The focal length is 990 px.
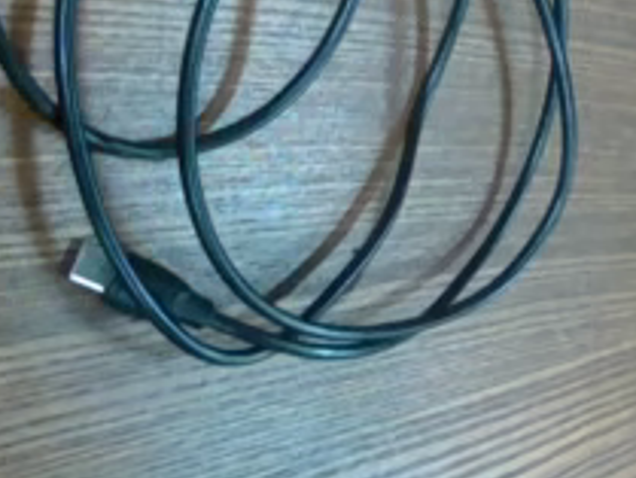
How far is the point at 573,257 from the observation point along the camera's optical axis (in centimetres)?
30.2

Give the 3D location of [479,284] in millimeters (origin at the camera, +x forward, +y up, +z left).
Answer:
(270, -13, -44)

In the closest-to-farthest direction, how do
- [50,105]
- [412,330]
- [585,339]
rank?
[50,105] < [412,330] < [585,339]

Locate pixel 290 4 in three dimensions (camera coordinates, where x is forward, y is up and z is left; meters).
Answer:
(0.211, 0.050, 0.006)

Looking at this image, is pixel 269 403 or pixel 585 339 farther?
pixel 585 339

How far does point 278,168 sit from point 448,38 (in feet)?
0.201

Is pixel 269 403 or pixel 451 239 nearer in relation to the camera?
pixel 269 403

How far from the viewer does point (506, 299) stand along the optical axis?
0.280 m

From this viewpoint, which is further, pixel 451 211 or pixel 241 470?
pixel 451 211

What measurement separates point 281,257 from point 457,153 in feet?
0.209

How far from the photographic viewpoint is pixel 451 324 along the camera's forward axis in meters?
0.264

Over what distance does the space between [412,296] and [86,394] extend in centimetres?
9.4

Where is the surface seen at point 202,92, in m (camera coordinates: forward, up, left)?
(0.198, 0.029, 0.023)

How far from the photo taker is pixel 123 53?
0.184 meters

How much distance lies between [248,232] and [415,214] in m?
0.054

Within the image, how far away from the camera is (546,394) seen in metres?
0.302

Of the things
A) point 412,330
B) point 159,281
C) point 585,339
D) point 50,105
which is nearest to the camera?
point 50,105

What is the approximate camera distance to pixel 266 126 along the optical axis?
21.1 centimetres

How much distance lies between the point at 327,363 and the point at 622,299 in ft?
0.444

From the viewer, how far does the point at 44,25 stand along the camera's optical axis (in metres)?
0.173

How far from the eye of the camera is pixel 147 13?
187 millimetres

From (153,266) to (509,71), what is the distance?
122 mm

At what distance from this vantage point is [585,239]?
306mm
